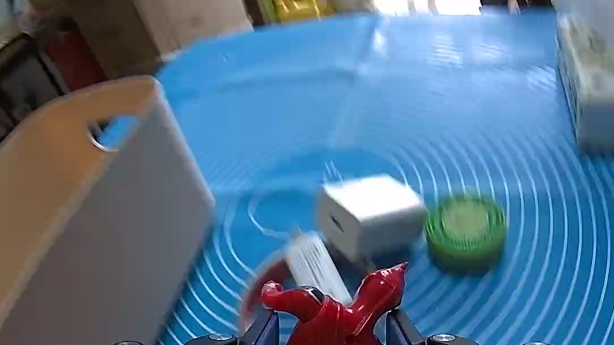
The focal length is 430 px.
Question: Considering only the image's vertical axis, to reach the small white adapter, which way does the white charger cube at (373, 212) need to move? Answer in JSON.
Answer: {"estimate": "down"}

Question: Is the small white adapter positioned on the right or on the left of the green round tin at (466, 231), as seen in the image? Answer in JSON.
Answer: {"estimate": "left"}

Question: To end up at the white charger cube at (373, 212), should the green round tin at (466, 231) be nudged left or right? Answer in JSON.
Answer: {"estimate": "left"}

